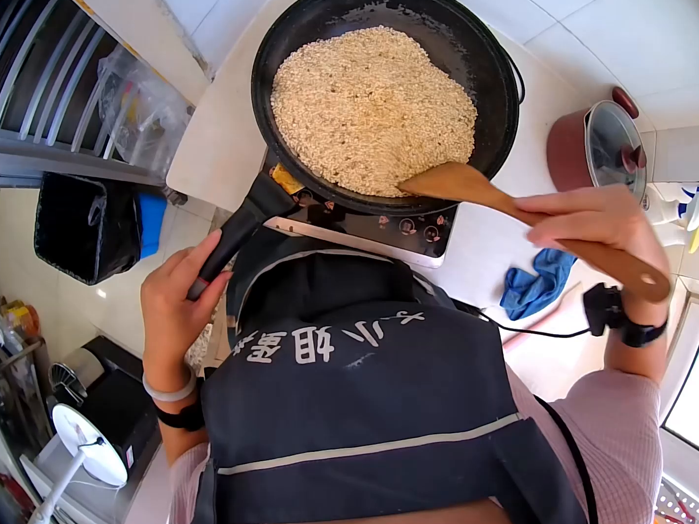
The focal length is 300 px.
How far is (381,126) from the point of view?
357mm

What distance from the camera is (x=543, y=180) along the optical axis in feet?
1.892

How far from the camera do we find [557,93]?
50.4cm

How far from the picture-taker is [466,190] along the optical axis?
27.2cm

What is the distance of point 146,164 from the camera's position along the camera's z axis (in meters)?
0.853

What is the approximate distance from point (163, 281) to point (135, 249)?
0.979 m

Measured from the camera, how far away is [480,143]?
0.357 metres

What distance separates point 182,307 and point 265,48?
29.1 cm

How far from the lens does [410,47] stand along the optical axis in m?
0.356

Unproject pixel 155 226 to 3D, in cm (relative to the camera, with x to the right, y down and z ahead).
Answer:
(-88.9, -15.4, 116.6)

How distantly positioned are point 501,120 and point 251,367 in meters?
0.406

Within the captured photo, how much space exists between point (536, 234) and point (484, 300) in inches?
14.35

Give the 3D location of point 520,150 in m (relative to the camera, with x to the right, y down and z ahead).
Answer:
(0.399, -0.268, 0.600)

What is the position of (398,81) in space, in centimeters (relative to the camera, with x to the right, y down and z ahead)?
(5.8, -23.8, 34.4)

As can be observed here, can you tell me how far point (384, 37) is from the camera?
0.347 m

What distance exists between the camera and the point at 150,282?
241 mm
